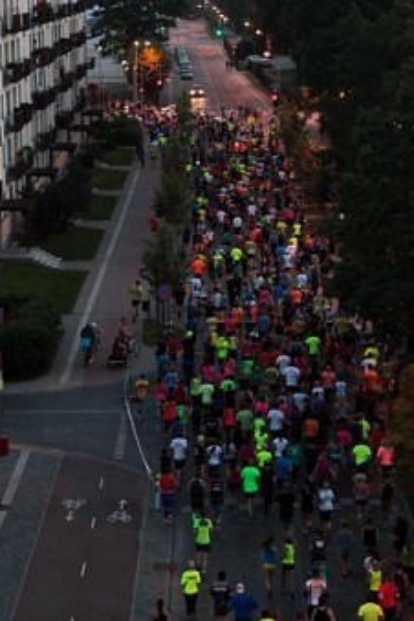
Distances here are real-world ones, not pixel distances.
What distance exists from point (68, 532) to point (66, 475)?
369 centimetres

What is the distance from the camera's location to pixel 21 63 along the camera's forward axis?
2547 inches

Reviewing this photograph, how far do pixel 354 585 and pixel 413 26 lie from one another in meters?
36.9

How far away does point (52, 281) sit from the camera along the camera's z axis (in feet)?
179

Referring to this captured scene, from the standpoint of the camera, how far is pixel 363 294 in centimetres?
3516

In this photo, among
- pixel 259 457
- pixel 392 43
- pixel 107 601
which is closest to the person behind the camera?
pixel 107 601

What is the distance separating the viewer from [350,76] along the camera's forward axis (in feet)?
215

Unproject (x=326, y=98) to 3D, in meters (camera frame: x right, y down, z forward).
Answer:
(6.45, -11.41, 75.58)

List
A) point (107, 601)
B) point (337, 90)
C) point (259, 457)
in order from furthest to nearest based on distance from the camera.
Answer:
point (337, 90) > point (259, 457) > point (107, 601)

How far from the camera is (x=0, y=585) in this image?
2688cm

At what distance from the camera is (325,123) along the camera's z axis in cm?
7311

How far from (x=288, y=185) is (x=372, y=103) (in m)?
11.5

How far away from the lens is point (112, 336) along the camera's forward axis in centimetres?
4644

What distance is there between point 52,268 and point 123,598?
106 ft

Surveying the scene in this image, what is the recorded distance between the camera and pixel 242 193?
68.1m

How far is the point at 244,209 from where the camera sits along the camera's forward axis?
6571 cm

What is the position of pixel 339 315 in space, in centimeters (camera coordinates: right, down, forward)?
(426, 17, 4546)

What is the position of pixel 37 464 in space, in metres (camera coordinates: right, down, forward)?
(-4.04, 3.66, 34.00)

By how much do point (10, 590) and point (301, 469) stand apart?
895cm

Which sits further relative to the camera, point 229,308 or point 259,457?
point 229,308

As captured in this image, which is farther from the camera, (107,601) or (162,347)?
(162,347)

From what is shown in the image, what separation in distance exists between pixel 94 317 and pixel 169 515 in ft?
63.2

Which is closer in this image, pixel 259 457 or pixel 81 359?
pixel 259 457
